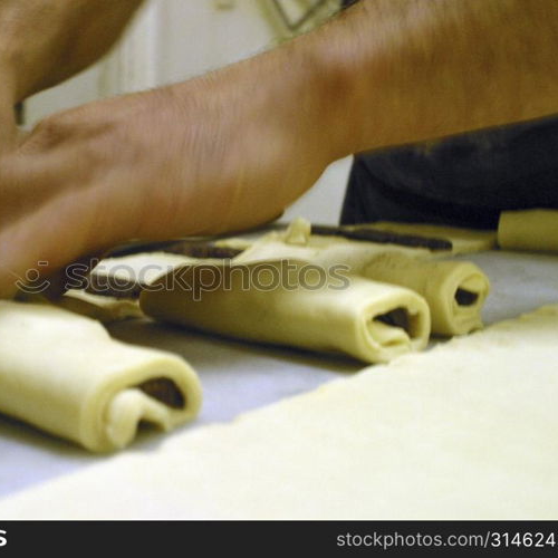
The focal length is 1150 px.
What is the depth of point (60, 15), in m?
0.52
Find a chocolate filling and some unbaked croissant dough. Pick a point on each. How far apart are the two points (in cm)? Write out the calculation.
Chocolate filling: at (383, 237), depth ≈ 61.9 cm
Unbaked croissant dough: at (39, 368), depth ≈ 32.2 cm
Difference in the image plane ≈ 15.5 cm
Depth difference = 61.9 − 32.2 = 29.7 cm
Total distance = √(difference in the image plane² + depth difference²) = √(15.5² + 29.7²) = 33.5 cm
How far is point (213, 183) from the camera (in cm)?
36.4
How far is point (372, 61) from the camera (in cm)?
38.0
